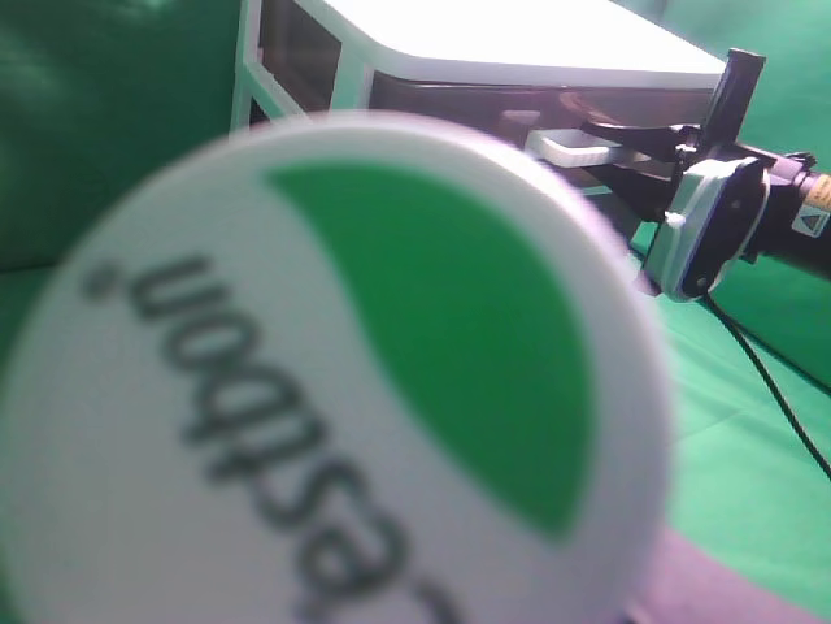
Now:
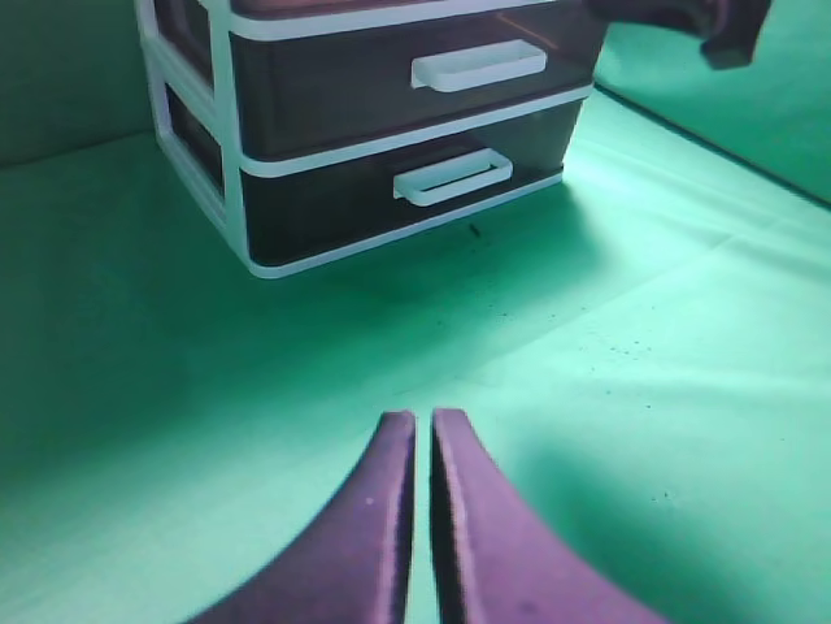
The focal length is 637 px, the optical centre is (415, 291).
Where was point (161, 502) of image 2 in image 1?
out of view
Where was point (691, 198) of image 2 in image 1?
[700, 365]
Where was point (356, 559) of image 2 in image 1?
on the gripper
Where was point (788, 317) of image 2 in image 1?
[787, 501]
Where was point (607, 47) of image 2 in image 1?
hidden
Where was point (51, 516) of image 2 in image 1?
out of view
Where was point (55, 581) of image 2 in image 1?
out of view
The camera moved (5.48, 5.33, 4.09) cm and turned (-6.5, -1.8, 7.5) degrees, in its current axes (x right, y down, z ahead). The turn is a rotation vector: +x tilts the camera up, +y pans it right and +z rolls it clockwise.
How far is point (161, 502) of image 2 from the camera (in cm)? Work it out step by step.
Match in image 1: out of view, so can't triangulate
Depth by eye ≈ 35.3 cm
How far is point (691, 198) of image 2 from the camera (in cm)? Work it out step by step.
Match in image 1: (700, 365)
Lens distortion: small
Without the rotation = (700, 365) rotated by (6.5, 1.8, -7.5) degrees = (726, 254)
Disparity in y = 254 - 198 = 56 px
Pixels from centre = 254 - 291 = -37 px
Depth = (focal length × move down - pixels from centre × move ahead) / disparity = (637 × 5.33 - (-37) × 4.09) / 56 = (3395.21 - (-151.33)) / 56 = 3546.54 / 56 = 63.3 cm
